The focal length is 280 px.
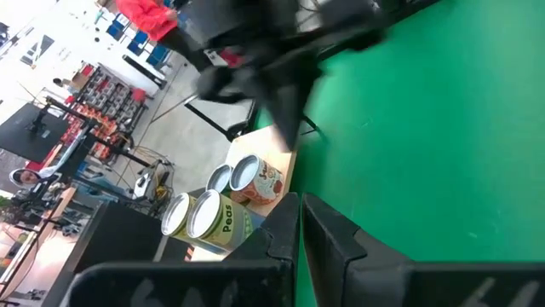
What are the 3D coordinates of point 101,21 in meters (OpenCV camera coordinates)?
(-3.248, -2.516, 5.111)

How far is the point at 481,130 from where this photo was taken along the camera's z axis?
0.313 meters

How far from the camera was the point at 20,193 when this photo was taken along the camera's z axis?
249.3cm

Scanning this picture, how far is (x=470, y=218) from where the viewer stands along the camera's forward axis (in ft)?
0.907

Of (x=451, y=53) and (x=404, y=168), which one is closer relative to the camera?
(x=404, y=168)

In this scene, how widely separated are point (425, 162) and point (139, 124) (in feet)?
19.932

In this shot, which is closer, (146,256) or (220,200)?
(220,200)

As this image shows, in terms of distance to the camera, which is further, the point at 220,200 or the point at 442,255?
the point at 220,200

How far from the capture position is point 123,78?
542.0 centimetres

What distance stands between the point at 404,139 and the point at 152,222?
8.748ft

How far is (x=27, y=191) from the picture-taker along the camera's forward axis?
8.262ft

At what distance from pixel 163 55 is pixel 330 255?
6.412 m

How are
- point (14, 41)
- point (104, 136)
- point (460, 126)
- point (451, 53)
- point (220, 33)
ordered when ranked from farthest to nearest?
point (14, 41) > point (104, 136) > point (451, 53) > point (460, 126) > point (220, 33)

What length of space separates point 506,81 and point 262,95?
297mm

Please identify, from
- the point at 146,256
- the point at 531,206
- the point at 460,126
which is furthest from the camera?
the point at 146,256

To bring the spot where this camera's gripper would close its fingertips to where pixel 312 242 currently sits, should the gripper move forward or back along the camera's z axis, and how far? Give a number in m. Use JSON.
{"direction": "back", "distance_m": 0.025}

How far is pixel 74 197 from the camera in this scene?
272.6cm

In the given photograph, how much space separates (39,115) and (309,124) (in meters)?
3.281

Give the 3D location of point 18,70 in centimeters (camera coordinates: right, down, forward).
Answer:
(-422.8, -141.2, 449.8)

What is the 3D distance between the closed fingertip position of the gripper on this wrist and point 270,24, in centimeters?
17.4

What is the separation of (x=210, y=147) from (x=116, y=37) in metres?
3.985

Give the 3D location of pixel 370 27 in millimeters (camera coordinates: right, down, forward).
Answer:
(70, -94, 201)

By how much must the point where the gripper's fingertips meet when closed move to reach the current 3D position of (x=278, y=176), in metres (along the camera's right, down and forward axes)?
(-0.004, 0.013, 0.321)

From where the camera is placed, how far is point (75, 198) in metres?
2.747

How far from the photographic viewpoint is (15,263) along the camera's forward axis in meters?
2.313

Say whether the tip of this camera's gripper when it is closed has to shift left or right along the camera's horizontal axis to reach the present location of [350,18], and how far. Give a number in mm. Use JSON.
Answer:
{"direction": "right", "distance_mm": 41}

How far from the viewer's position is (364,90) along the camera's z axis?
0.483 metres
